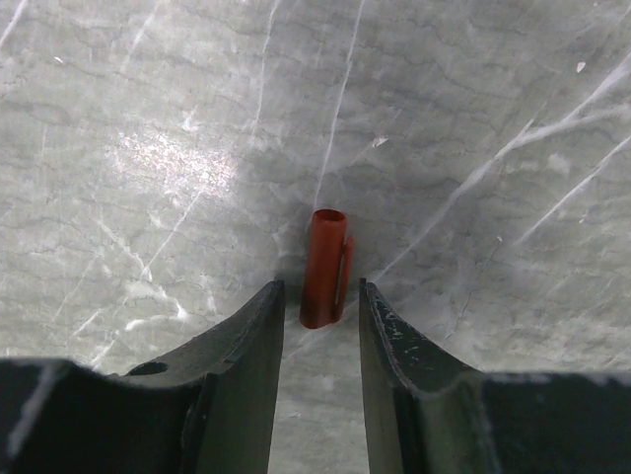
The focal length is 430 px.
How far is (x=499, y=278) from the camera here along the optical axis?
151 mm

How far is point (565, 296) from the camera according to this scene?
0.155 meters

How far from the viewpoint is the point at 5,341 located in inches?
6.38

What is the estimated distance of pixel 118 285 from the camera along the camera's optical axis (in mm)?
152

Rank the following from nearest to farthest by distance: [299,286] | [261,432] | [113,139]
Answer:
1. [261,432]
2. [113,139]
3. [299,286]

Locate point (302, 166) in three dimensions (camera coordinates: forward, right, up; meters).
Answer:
(0.133, -0.004, 0.022)

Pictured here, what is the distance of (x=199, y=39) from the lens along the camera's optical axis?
117 mm

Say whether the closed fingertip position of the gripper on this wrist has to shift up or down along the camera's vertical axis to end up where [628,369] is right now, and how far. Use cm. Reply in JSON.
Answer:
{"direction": "down", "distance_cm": 3.8}

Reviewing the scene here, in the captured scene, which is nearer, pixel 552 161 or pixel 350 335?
pixel 552 161

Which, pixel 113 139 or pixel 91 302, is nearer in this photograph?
pixel 113 139

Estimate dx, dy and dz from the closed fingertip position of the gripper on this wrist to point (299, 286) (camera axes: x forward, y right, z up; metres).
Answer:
(0.003, -0.008, 0.001)

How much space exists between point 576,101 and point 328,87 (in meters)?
0.075

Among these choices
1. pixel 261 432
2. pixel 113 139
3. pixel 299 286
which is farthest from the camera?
pixel 299 286

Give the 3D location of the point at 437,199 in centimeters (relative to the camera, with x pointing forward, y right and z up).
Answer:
(13.8, 4.0, 1.2)

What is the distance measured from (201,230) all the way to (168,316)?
38 mm

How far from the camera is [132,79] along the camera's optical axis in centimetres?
12.2

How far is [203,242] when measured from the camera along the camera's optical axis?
0.473ft

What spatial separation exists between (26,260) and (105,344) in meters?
0.041

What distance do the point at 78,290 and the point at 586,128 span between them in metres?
0.177

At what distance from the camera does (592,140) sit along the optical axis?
129mm

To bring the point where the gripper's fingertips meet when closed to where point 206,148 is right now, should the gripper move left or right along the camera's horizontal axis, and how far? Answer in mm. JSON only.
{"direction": "left", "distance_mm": 35}

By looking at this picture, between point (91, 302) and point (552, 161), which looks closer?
point (552, 161)

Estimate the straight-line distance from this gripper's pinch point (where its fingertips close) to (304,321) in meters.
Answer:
0.015

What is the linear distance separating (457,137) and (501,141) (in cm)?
1.4

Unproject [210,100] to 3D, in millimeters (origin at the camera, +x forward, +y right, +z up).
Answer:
(124, -30, 39)

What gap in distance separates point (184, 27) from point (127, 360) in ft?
0.398

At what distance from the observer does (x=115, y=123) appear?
127 mm
